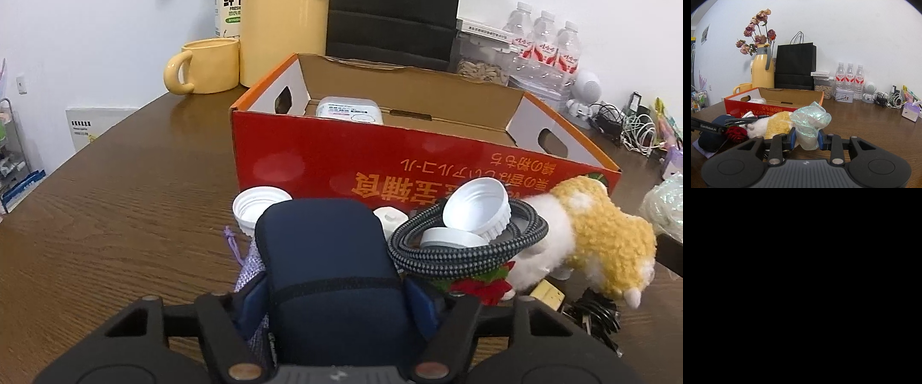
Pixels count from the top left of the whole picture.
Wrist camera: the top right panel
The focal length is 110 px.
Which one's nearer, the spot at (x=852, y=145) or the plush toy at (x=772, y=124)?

spot at (x=852, y=145)

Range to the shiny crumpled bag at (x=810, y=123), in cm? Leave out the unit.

13.1

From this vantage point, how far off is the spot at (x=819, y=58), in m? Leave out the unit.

0.675

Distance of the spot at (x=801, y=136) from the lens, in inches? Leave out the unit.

5.0

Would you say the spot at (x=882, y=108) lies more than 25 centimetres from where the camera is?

Yes.

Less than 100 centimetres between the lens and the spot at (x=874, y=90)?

Yes.

